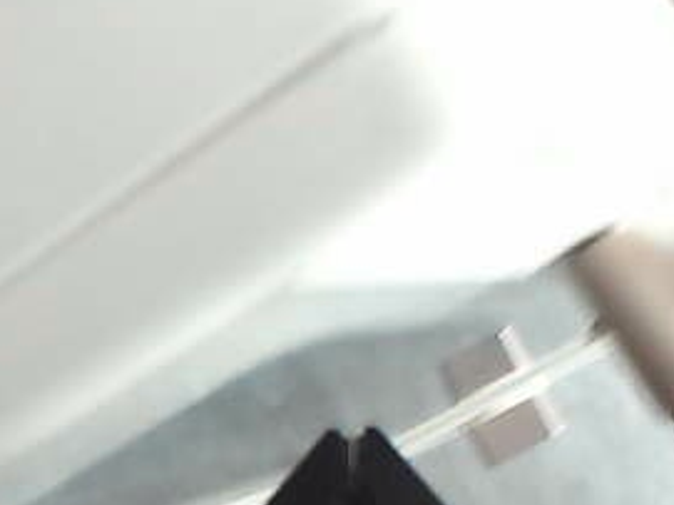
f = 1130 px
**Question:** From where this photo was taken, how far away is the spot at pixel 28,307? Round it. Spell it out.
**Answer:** Eleven centimetres.

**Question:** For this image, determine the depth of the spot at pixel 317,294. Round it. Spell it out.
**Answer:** Twelve centimetres.

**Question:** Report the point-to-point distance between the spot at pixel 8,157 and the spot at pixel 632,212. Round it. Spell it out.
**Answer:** Nine centimetres.

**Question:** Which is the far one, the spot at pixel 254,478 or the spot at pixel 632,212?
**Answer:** The spot at pixel 254,478.

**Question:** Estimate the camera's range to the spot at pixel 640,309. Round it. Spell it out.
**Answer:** Sixteen centimetres.

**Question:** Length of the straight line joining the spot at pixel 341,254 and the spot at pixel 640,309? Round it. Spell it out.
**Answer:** Seven centimetres.

